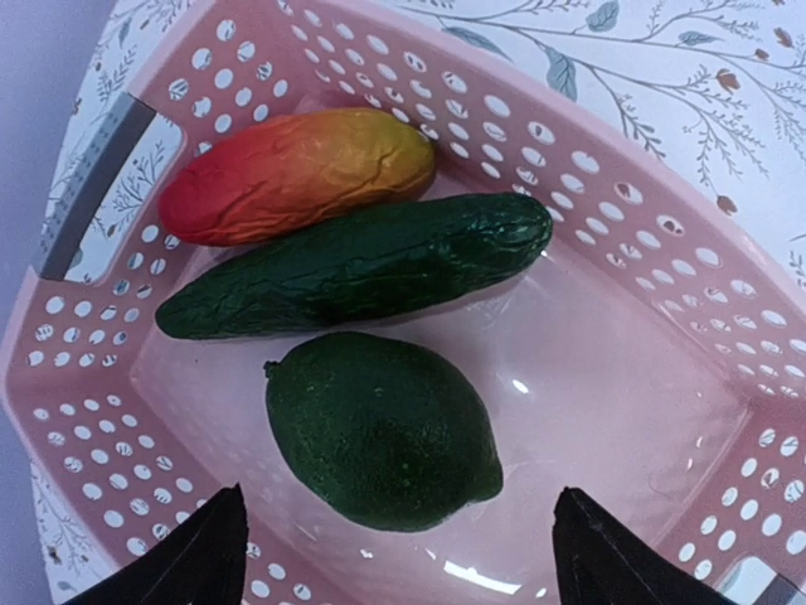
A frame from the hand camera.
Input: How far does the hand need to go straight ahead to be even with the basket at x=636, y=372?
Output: 0.069 m
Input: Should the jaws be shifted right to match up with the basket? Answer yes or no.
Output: yes
